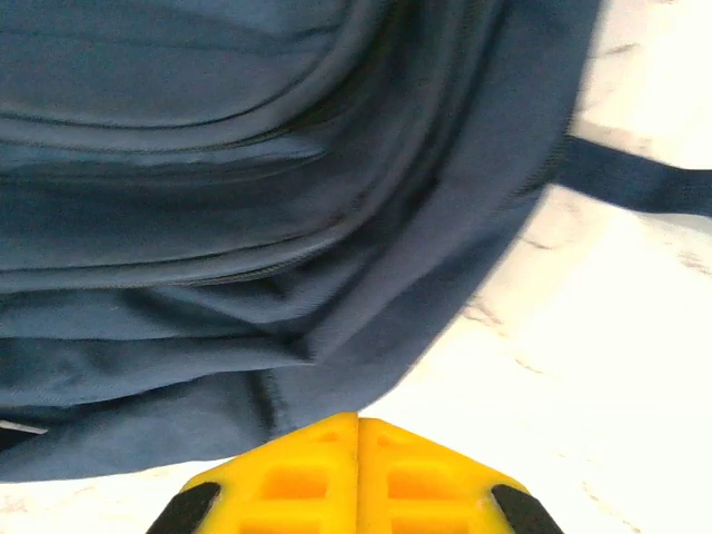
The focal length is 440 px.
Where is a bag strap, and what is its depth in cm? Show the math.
Pixel: (609, 175)
Edge pixels: (631, 208), (643, 158)
Apparent span = sqrt((643 - 631)**2 + (208 - 158)**2) = 51 px
Physical span ~ 2.1 cm
Depth = focal length * physical span / apparent span = 440 * 2.1 / 51 = 18.1 cm
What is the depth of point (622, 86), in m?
0.191
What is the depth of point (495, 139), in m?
0.163
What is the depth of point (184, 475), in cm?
20.3
